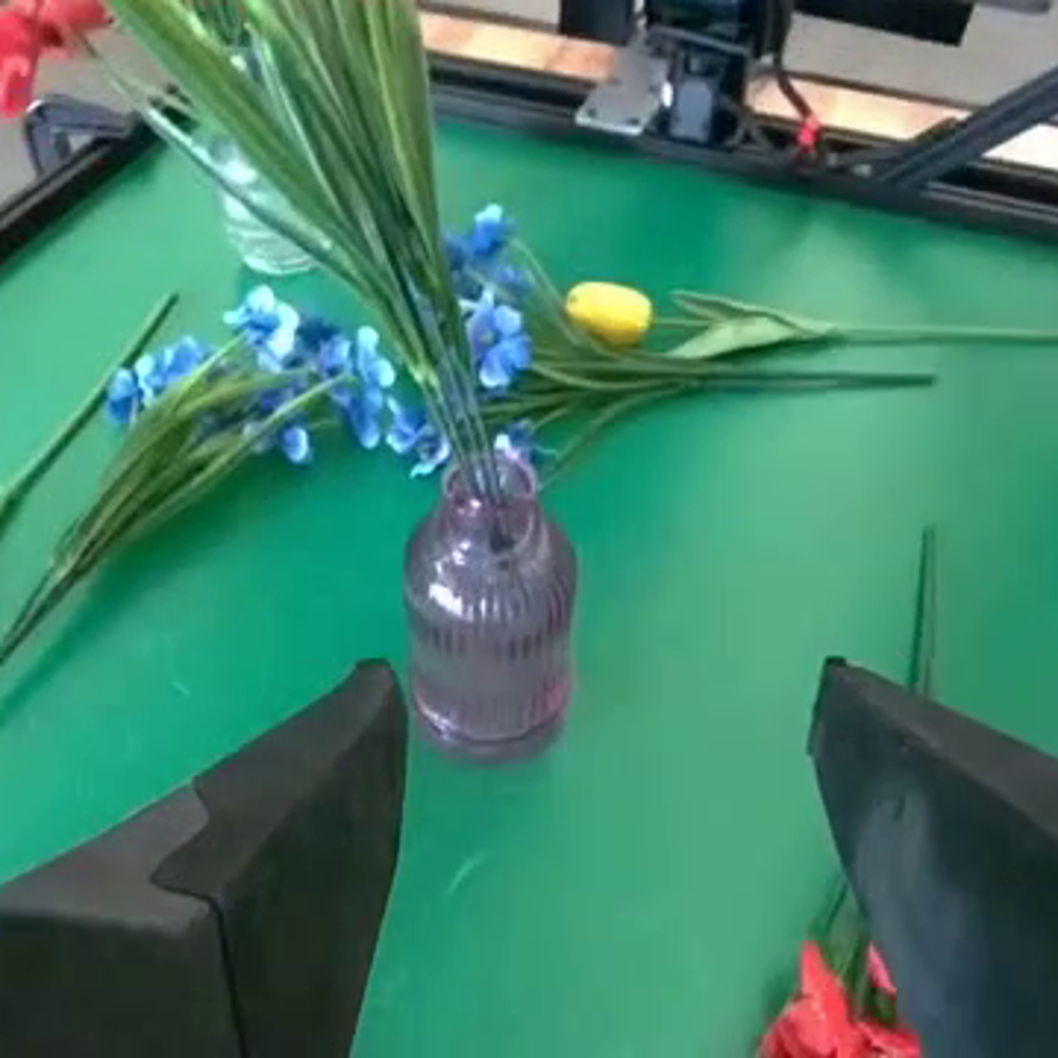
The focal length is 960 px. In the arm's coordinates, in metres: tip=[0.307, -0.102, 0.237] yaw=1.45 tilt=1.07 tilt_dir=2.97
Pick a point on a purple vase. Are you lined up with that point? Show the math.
Purple vase: pixel (486, 621)
Going straight down, the gripper lands: below the image
Error right in the image: about -0.012 m
Error up in the image: about 0.129 m
Image right, in the arm's axes = (cos(yaw), sin(yaw)) = (cos(1.45), sin(1.45)) = (0.121, 0.993)
Image up, in the arm's axes = (-sin(yaw), cos(yaw)) = (-0.993, 0.121)
Move = error right * image right + error up * image up = -0.012 * (0.121, 0.993) + 0.129 * (-0.993, 0.121) = (-0.130, 0.004) m
New position = tip + move = (0.307, -0.102) + (-0.130, 0.004) = (0.177, -0.098) m
Distance to move = sqrt((-0.130)^2 + 0.004^2) = 0.130 m
Lined up (within 0.02 m)? 0.130 >= 0.02, so no
